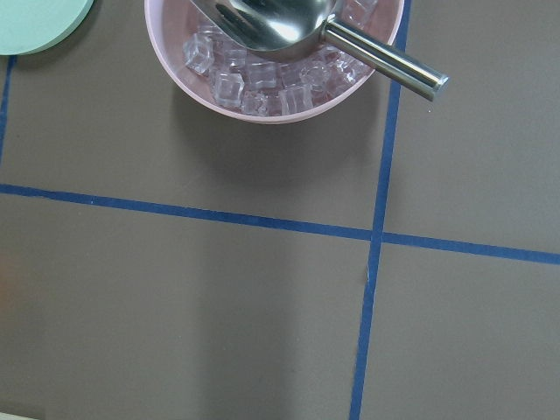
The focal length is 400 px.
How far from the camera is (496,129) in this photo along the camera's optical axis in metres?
0.38

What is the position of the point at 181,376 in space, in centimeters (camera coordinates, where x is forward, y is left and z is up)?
(40.0, 9.8, -16.6)

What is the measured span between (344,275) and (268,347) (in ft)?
0.34

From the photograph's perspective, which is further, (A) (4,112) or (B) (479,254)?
(A) (4,112)

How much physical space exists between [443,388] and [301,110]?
0.941 ft

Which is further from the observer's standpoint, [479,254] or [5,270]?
[5,270]

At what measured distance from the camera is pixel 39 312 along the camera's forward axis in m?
0.42

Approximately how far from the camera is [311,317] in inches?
15.38

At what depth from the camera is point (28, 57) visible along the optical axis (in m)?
0.43

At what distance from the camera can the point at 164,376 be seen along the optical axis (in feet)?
1.32

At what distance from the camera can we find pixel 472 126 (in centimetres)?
38.4

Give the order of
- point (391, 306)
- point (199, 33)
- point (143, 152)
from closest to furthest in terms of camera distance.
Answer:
point (199, 33)
point (391, 306)
point (143, 152)

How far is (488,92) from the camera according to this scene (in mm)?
383

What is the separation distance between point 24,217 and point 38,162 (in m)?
0.06

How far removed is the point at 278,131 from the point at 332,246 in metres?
0.12

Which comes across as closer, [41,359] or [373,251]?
[373,251]

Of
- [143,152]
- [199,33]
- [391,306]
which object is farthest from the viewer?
[143,152]

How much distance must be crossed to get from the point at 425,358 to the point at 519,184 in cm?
18.5

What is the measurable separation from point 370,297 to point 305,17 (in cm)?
25.0

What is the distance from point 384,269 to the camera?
38.6 centimetres

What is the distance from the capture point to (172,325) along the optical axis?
0.40m

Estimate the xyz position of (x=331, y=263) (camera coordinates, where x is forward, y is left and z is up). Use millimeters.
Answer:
(391, -48, -53)

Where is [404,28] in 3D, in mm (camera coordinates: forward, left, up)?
(393, -120, 176)
